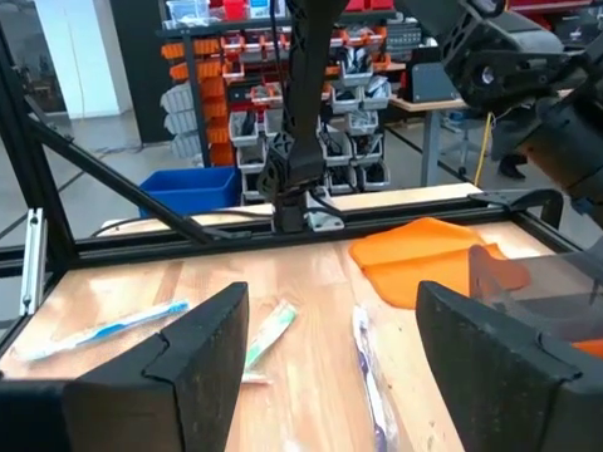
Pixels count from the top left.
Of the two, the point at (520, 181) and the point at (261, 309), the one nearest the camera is the point at (261, 309).
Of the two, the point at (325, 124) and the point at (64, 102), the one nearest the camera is the point at (325, 124).
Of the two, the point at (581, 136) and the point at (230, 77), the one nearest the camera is the point at (581, 136).
